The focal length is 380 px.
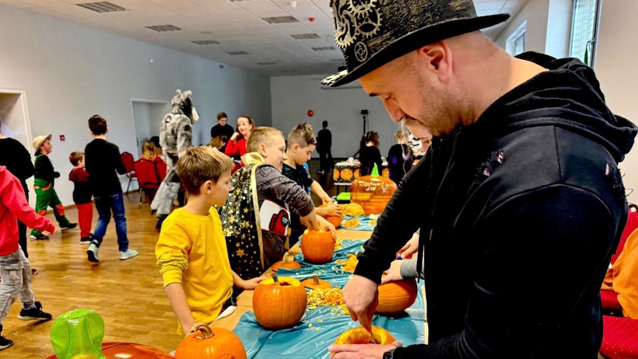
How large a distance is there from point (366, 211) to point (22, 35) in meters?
7.44

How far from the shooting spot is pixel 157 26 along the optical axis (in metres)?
8.63

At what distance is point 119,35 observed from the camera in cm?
926

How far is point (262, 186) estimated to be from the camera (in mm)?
2441

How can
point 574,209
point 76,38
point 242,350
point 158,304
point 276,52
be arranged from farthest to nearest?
point 276,52 > point 76,38 > point 158,304 > point 242,350 > point 574,209

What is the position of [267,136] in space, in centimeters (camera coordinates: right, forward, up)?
(-37, 273, 31)

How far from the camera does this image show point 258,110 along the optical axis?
17547 millimetres

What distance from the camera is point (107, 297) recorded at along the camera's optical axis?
372 centimetres

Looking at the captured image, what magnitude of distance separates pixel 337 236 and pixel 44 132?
7.37 meters

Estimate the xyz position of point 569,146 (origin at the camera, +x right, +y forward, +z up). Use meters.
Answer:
(0.36, 0.55, 0.05)

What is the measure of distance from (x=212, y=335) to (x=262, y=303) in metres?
0.32

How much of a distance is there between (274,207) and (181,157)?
0.71 m

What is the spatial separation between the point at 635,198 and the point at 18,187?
4868mm

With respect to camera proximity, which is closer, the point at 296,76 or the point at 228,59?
the point at 228,59

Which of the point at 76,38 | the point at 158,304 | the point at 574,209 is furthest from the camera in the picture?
the point at 76,38

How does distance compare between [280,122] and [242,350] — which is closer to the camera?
[242,350]

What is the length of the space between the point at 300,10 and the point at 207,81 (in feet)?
21.7

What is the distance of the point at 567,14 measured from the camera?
223 inches

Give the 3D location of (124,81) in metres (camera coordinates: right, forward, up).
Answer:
(-4.80, 9.40, 2.43)

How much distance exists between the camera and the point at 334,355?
2.81 feet

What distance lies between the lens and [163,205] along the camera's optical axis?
19.3 feet

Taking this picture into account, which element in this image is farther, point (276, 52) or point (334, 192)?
point (276, 52)

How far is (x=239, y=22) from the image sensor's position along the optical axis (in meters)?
8.38
